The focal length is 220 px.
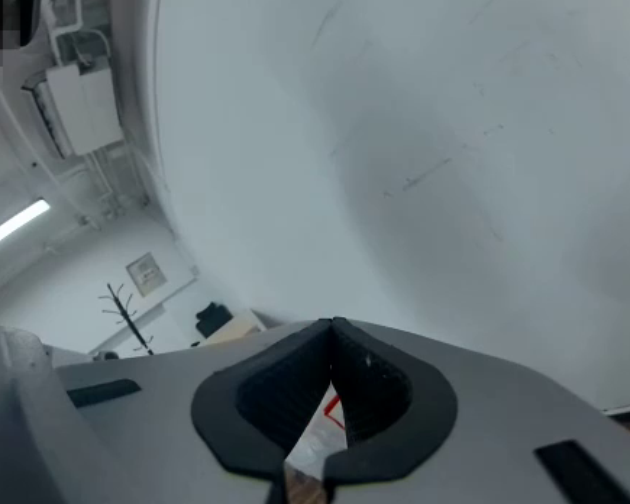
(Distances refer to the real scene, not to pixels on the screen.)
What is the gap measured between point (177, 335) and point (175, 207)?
1683 mm

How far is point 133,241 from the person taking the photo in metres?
2.259

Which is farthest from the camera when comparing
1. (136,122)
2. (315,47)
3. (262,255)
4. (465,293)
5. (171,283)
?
(171,283)

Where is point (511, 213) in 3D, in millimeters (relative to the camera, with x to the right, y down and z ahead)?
(268, -42, 232)

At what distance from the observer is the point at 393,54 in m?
0.201

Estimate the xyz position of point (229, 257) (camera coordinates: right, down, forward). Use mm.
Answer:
(-490, 37, 1231)

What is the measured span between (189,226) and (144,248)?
4.372 feet

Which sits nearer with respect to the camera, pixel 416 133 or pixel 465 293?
pixel 416 133

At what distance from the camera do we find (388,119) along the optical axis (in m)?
0.271

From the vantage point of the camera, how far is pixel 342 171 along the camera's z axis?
395 millimetres

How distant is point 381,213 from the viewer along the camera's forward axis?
39.4 cm

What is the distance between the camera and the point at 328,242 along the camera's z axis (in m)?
0.557

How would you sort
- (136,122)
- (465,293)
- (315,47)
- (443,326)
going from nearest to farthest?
(315,47) < (465,293) < (443,326) < (136,122)

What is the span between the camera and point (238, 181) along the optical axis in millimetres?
683

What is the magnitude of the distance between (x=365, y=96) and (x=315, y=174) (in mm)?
206

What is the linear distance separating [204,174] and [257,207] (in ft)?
1.231

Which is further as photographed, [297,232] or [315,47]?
[297,232]

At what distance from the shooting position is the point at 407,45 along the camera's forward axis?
0.182 meters

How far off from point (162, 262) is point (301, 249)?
2.542 metres

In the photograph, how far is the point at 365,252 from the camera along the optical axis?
0.490 meters

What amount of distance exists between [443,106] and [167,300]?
3.036 meters

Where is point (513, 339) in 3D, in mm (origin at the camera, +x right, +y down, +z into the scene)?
(399, 198, 349)

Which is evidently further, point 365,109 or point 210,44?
point 210,44
